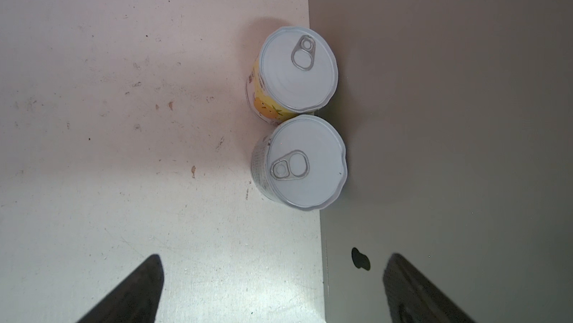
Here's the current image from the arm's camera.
To get my fingers lined up with the can at (293,78), which way and how far do I move sideways?
[a] right 0.021 m
[b] left 0.021 m
-> [a]
How far does the TCP still need to travel forward to reach the level of the can at (293,78)?
[a] 0.146 m
[b] 0.086 m
[c] 0.051 m
[d] 0.245 m
-> [a]
